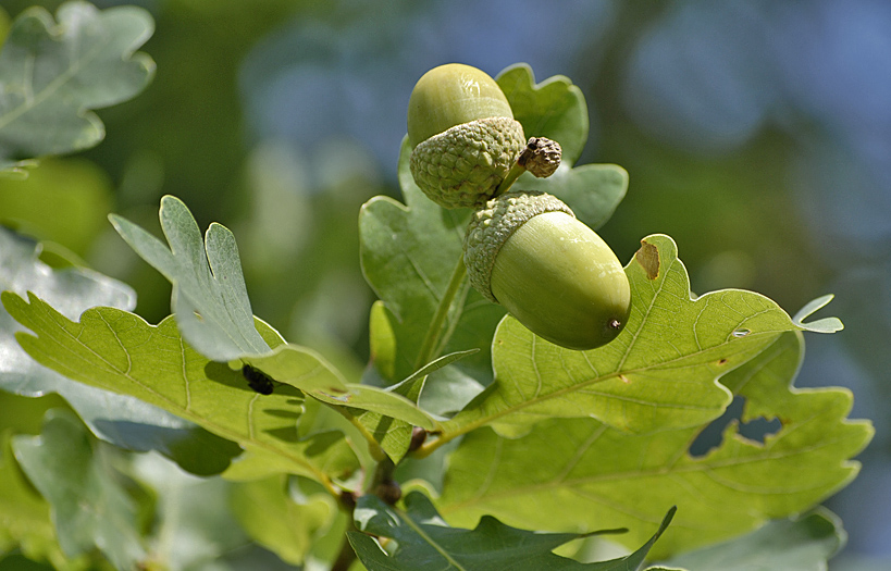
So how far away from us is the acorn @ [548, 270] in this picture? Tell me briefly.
Estimated at 15.0 centimeters.
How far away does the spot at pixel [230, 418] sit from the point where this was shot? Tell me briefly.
Around 17.2 centimeters.
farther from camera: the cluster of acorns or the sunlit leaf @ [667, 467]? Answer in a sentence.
I'd go with the sunlit leaf.
